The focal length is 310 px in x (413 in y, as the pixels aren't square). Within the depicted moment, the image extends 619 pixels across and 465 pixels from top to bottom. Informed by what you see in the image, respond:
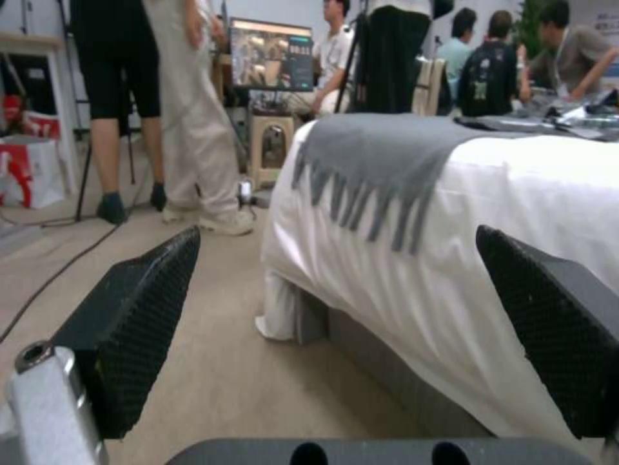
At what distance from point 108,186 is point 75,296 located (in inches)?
21.78

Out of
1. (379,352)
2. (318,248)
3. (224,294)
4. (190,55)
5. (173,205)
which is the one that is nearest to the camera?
(318,248)

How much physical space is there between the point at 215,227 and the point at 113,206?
47.8 cm

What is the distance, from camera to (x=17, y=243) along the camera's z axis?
121.4cm

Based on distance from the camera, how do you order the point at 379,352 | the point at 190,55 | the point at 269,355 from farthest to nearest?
1. the point at 190,55
2. the point at 269,355
3. the point at 379,352

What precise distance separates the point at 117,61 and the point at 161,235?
0.633 meters

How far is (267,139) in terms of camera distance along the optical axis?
6.761ft

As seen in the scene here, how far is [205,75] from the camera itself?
137.4 cm

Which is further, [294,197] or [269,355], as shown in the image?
[269,355]

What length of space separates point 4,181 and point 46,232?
0.267 m

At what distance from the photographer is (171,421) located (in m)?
0.712

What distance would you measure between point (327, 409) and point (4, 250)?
4.272ft

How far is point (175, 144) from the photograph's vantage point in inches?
56.55

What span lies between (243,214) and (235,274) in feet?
1.275

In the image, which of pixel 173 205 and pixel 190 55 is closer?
pixel 190 55

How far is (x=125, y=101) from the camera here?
157.1cm

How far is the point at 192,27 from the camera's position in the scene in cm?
125.6

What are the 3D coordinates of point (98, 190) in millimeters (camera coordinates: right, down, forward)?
(-1208, -172, 1765)

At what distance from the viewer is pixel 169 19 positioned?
4.060 ft

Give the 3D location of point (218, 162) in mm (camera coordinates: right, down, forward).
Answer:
(-435, -241, 1469)

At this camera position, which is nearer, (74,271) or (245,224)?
(74,271)

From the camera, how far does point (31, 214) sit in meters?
1.406

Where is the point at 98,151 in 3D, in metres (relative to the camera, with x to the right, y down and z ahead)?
(-0.975, -0.273, 1.424)
